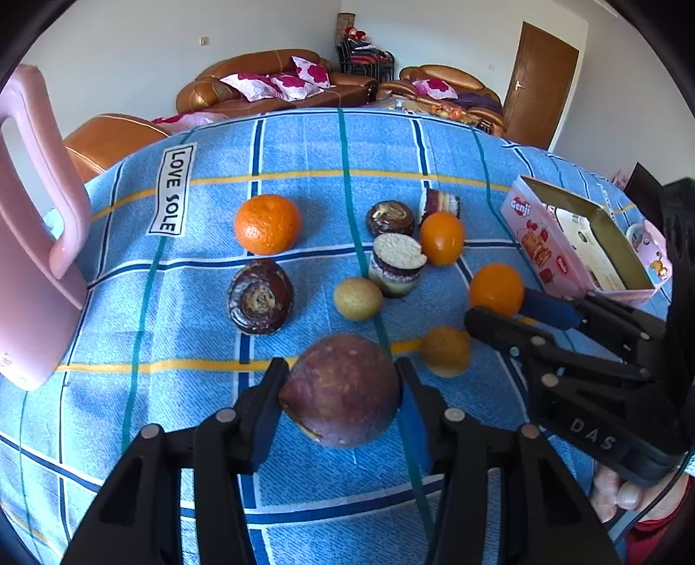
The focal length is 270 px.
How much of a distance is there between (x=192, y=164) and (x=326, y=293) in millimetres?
173

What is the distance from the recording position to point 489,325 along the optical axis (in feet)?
0.403

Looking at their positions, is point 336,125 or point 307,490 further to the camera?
point 336,125

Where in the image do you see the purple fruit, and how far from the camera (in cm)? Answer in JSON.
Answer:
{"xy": [342, 389], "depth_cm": 9.0}

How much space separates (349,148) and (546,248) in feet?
0.644

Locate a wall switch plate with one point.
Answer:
(203, 40)

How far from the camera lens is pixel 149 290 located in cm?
15.4

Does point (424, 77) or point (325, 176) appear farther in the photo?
point (424, 77)

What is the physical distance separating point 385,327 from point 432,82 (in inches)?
139.75

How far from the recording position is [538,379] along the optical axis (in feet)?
0.257

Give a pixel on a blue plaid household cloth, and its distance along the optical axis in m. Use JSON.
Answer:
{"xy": [303, 147], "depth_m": 0.209}

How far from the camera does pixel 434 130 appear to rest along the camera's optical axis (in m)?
0.229

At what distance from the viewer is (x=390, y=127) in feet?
0.733

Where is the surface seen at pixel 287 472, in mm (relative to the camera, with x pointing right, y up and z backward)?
(-24, -81, -103)

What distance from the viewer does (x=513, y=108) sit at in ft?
8.299

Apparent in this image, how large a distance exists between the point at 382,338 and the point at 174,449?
0.394ft

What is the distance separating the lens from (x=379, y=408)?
0.302ft

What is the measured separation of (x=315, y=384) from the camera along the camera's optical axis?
0.092 metres

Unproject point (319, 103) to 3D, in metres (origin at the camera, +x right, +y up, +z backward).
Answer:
(-0.168, 1.609, -1.781)

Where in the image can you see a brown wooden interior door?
(542, 87)

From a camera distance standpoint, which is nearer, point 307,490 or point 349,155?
point 307,490
